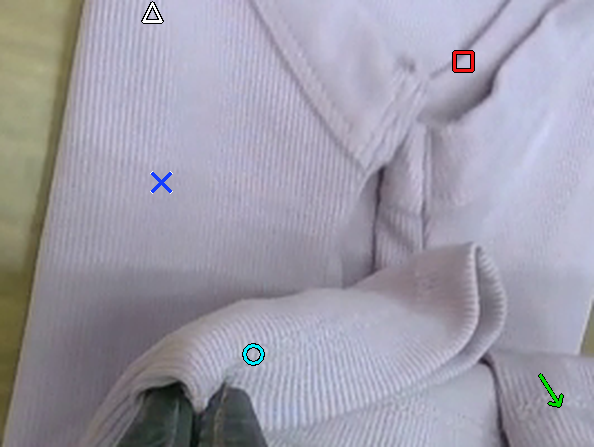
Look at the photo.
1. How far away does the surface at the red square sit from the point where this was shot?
10.7 inches.
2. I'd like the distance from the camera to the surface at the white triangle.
8.9 inches.
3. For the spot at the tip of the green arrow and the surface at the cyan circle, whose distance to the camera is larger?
The spot at the tip of the green arrow.
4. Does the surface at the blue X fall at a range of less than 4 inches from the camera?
No.
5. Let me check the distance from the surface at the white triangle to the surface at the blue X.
1.7 inches.
